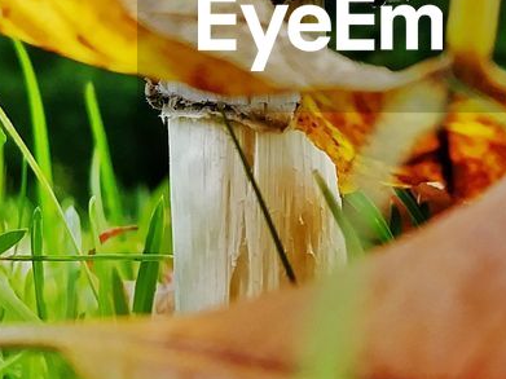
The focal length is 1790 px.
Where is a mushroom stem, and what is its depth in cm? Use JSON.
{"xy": [246, 210], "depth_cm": 24.0}
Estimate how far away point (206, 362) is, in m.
0.111
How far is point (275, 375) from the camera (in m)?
0.110
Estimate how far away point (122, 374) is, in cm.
11.2
